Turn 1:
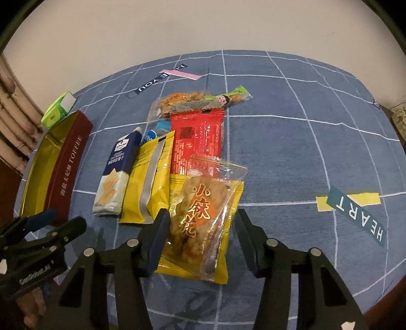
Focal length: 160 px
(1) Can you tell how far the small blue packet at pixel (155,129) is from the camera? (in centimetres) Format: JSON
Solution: {"value_cm": 18.5}
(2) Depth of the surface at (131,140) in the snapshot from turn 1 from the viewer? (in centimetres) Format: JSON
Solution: {"value_cm": 18.0}
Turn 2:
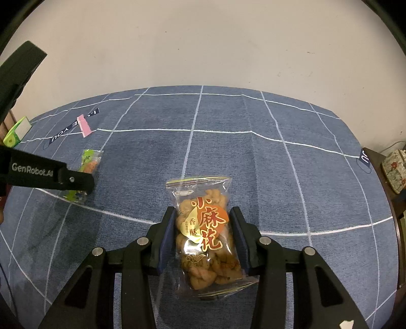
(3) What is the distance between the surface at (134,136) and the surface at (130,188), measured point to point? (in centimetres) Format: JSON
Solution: {"value_cm": 8.6}
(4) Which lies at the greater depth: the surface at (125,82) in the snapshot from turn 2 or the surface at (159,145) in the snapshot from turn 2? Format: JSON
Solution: {"value": "surface at (125,82) in the snapshot from turn 2"}
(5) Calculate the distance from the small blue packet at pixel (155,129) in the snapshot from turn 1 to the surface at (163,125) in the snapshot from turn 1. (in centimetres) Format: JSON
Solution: {"value_cm": 1.3}
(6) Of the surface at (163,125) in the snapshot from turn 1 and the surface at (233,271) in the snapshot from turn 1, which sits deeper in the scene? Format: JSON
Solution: {"value": "surface at (163,125) in the snapshot from turn 1"}
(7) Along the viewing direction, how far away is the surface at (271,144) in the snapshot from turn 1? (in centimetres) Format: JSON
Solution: {"value_cm": 17.8}
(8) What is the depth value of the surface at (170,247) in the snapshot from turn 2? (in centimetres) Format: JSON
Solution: {"value_cm": 8.9}
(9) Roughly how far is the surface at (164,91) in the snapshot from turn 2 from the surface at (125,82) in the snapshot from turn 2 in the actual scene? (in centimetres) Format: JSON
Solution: {"value_cm": 12.1}
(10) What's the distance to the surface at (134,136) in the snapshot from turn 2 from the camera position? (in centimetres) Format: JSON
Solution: {"value_cm": 19.7}
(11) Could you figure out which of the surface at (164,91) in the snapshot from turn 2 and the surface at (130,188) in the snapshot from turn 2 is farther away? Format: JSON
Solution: {"value": "surface at (164,91) in the snapshot from turn 2"}
